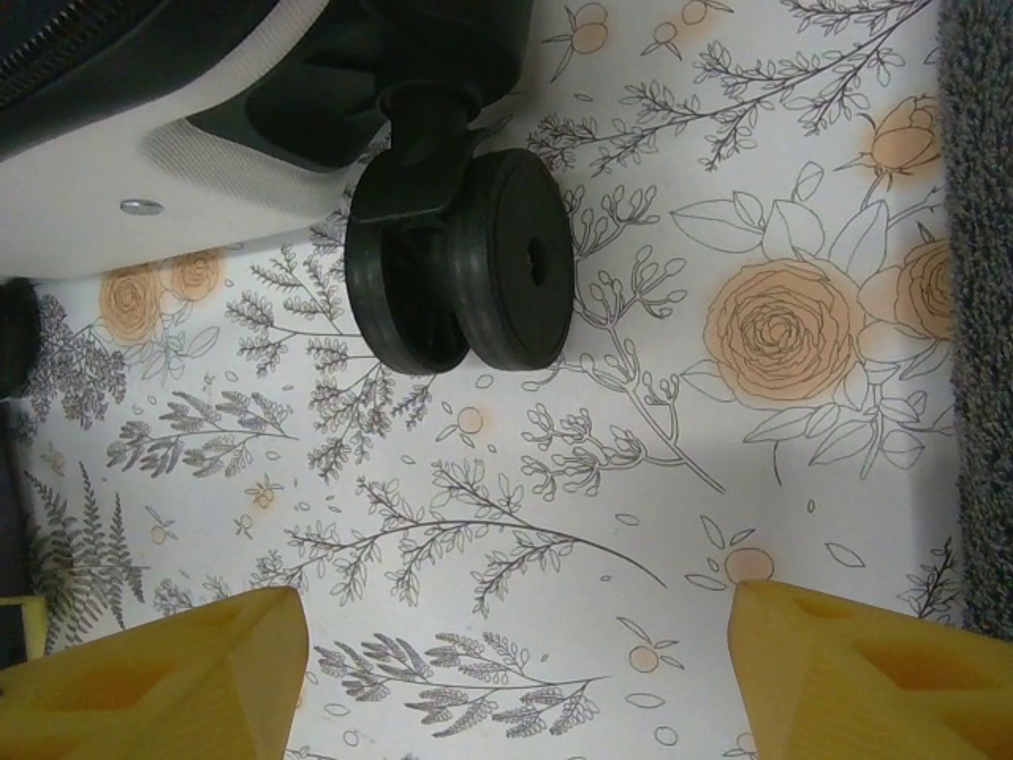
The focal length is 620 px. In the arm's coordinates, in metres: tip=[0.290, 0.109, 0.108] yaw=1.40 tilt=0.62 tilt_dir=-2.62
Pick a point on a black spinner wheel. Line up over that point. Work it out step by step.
Black spinner wheel: at (461, 262)
Going straight down, the gripper lands at: (649, 506)
Offset right in the picture ≈ -0.029 m
Offset up in the picture ≈ 0.064 m
Picture right, in the arm's axes = (cos(yaw), sin(yaw)) = (cos(1.40), sin(1.40)) = (0.170, 0.985)
Picture up, in the arm's axes = (-sin(yaw), cos(yaw)) = (-0.985, 0.170)
Move = offset right × picture right + offset up × picture up = -0.029 × (0.170, 0.985) + 0.064 × (-0.985, 0.170) = (-0.068, -0.018) m
New position = tip + move = (0.290, 0.109) + (-0.068, -0.018) = (0.222, 0.091) m
Distance to move = √((-0.068)² + (-0.018)²) = 0.070 m
Already lined up (within 0.02 m)? 0.070 ≥ 0.02, so no
